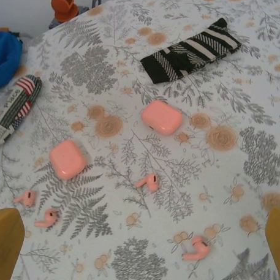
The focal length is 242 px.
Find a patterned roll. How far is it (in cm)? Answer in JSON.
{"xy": [11, 111], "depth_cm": 41.2}
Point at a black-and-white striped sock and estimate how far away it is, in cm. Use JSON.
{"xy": [191, 50], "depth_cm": 43.1}
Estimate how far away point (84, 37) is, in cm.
54.6
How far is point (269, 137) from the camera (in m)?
0.322
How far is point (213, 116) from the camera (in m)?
0.360
